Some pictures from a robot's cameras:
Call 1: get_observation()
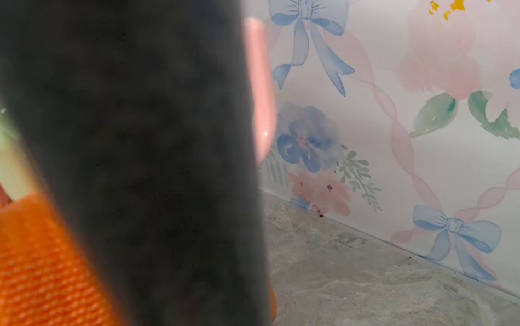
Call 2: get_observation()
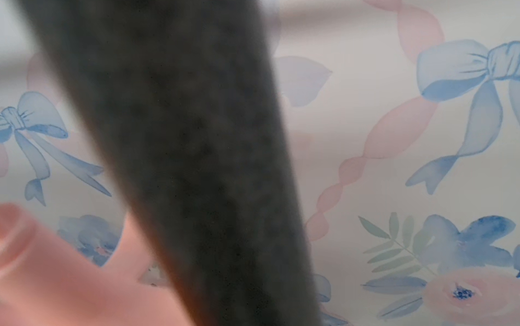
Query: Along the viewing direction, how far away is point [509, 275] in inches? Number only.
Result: 16.0
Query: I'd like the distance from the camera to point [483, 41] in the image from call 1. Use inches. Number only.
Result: 17.2
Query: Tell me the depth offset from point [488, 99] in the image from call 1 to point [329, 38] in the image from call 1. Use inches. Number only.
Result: 4.5
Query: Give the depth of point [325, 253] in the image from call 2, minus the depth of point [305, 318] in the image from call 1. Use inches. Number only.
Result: -3.6
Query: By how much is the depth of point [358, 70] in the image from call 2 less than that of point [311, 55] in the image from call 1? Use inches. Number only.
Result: 11.2
